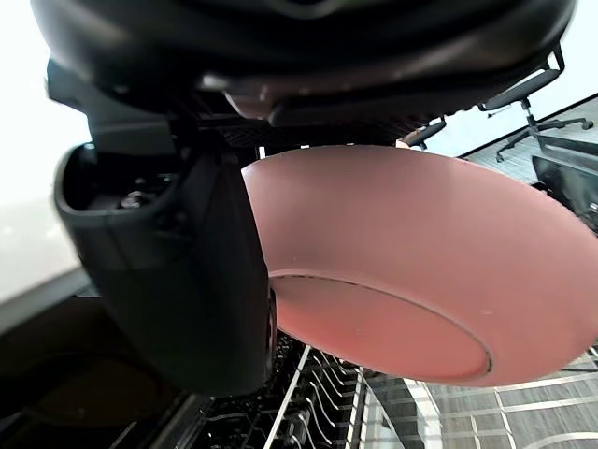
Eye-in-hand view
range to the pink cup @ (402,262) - 77 mm
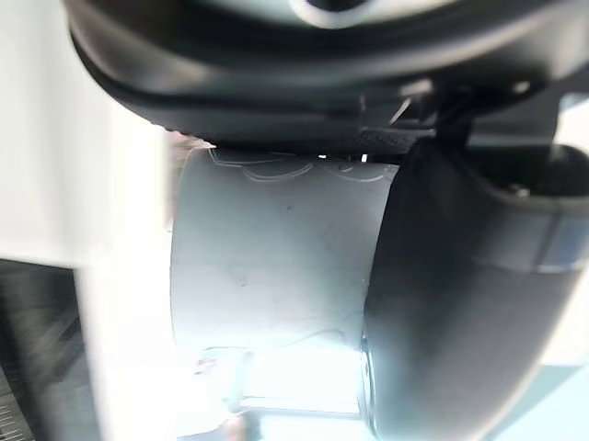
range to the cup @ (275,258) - 73 mm
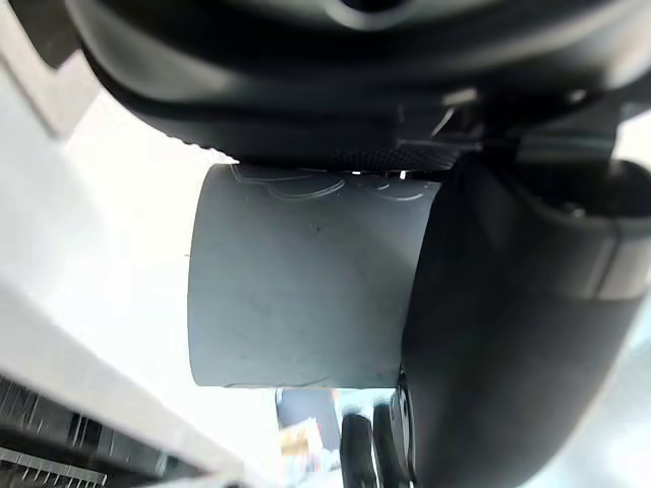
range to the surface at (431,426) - 67 mm
